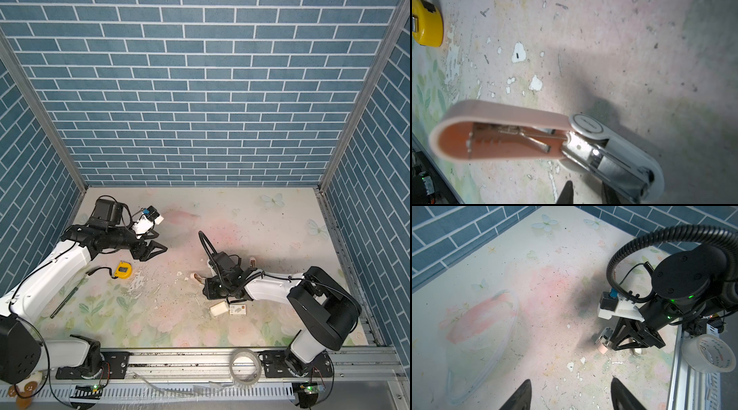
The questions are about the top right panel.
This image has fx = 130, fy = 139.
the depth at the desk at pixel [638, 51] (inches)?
3.0
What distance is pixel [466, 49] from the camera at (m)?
0.190
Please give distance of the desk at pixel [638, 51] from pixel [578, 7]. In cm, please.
5.3
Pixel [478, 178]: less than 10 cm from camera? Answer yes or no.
no
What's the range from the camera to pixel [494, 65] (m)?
0.158
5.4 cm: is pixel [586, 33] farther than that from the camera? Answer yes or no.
yes
